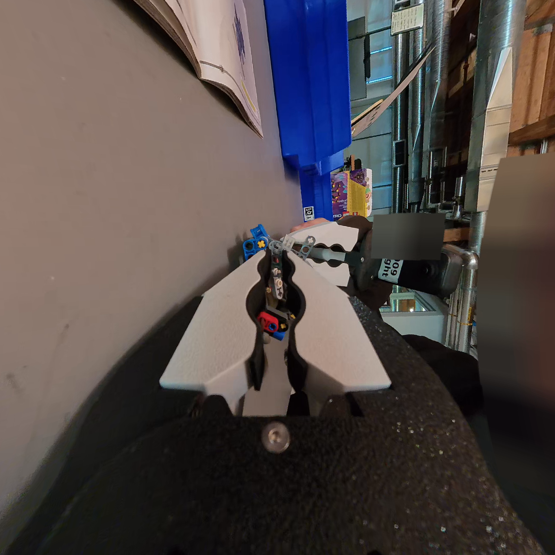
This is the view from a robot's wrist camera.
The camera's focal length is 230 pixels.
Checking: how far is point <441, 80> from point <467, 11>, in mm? 839 mm.
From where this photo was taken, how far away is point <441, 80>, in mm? 4301 mm.
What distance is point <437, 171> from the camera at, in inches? 189.3 in.
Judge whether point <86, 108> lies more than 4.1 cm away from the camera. Yes.
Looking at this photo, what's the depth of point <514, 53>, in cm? 251.1 cm.
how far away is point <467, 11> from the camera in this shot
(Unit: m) 3.708 m.
